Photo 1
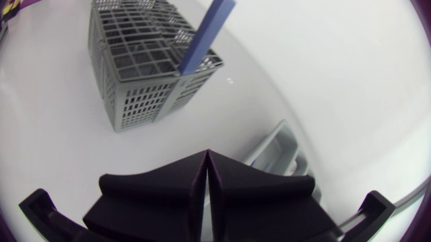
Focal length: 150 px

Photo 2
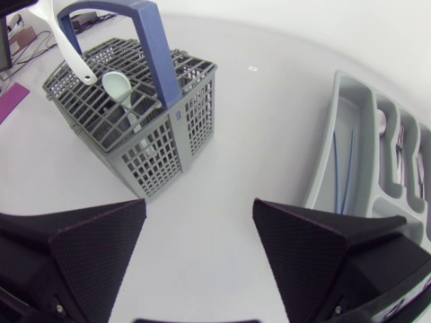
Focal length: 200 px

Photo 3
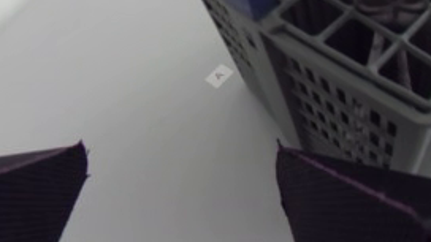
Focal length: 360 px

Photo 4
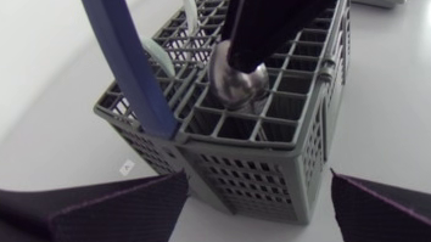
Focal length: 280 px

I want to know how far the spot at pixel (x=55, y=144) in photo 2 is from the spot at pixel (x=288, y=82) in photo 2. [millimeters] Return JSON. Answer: {"estimate_mm": 475}
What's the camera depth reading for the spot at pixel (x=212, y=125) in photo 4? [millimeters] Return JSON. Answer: {"estimate_mm": 144}
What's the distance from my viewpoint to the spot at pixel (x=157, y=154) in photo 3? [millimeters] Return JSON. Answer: {"estimate_mm": 249}
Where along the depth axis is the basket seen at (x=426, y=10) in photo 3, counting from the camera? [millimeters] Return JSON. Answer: {"estimate_mm": 97}
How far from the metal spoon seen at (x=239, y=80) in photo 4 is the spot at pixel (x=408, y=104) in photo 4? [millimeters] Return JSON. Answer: {"estimate_mm": 214}
